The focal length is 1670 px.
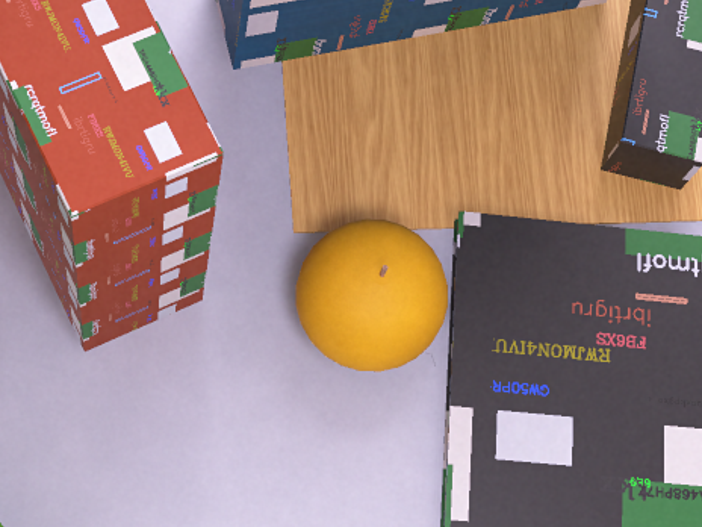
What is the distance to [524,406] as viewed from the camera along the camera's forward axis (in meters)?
0.802

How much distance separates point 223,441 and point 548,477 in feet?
0.512

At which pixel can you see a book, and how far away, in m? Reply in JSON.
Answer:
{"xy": [589, 436], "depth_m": 0.802}

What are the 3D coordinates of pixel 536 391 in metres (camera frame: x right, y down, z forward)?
(0.090, 0.062, 0.805)

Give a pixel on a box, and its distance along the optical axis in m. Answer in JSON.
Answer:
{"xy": [79, 109], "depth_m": 0.627}

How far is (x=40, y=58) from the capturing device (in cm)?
63.1

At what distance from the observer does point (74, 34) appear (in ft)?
2.087

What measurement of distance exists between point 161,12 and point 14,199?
0.420 feet

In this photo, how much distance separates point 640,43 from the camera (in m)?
0.841

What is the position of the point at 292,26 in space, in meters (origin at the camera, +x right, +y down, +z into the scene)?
(-0.029, -0.116, 0.818)

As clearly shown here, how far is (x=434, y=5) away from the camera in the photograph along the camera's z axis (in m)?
0.837

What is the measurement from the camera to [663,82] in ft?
2.740

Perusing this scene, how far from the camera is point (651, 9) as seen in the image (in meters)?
0.847

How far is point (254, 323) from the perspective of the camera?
813 mm
